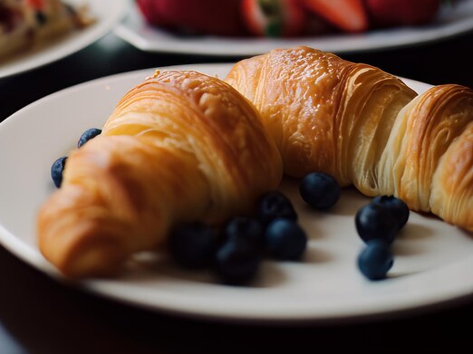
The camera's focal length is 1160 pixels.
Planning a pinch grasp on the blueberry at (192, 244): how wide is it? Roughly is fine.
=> 15 millimeters
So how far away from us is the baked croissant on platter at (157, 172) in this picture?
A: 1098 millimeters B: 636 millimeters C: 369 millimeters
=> C
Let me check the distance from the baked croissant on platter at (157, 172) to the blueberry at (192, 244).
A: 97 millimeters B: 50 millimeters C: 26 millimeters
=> C
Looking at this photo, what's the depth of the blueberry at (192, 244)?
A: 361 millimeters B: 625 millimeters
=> A
